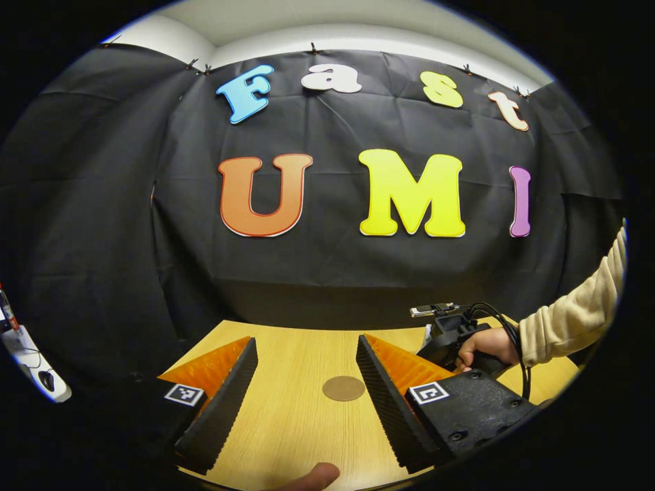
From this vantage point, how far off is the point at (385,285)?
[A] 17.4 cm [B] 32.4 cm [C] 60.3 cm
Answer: C
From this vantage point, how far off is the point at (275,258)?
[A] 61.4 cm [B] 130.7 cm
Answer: A
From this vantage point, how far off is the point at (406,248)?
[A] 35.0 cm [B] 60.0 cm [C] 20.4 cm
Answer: B
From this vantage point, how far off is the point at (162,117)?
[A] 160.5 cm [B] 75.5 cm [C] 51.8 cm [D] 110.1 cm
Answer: C
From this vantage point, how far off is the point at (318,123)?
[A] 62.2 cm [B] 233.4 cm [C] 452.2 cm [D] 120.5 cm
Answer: A
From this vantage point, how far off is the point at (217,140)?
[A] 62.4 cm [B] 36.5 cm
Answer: A
